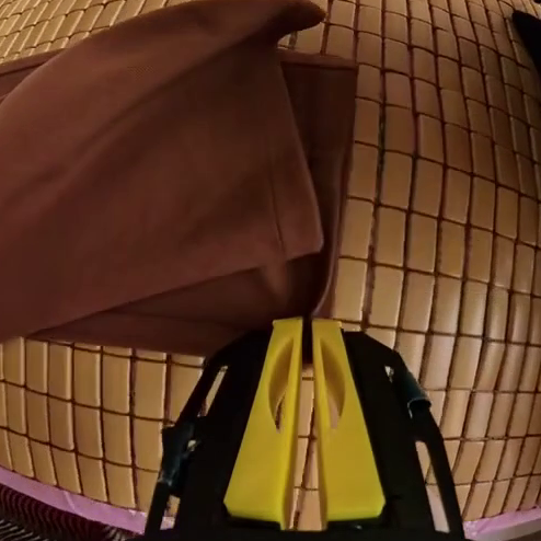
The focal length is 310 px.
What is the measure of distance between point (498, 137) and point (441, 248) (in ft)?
0.399

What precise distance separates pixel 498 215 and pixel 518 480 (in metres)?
0.235

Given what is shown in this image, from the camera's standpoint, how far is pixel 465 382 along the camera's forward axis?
0.182 metres

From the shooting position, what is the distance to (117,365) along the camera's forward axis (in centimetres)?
18.6

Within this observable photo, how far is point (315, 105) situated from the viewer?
7.39 inches

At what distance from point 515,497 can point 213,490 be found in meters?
0.303

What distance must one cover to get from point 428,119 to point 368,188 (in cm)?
8.2

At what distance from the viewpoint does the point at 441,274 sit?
19.0 centimetres

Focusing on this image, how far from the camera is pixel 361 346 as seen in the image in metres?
0.097

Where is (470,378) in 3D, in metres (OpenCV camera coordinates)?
(0.145, 0.075, 0.182)

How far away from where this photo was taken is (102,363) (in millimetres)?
187

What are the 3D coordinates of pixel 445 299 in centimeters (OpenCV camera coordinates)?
(11.9, 1.7, 18.8)

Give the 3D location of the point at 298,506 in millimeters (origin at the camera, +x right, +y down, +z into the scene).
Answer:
(16, 166, 175)

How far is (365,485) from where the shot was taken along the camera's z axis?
0.053m

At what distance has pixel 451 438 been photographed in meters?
0.179

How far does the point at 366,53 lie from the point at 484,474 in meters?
0.359

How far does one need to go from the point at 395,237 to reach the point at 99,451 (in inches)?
10.23

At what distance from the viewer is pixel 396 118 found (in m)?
0.201
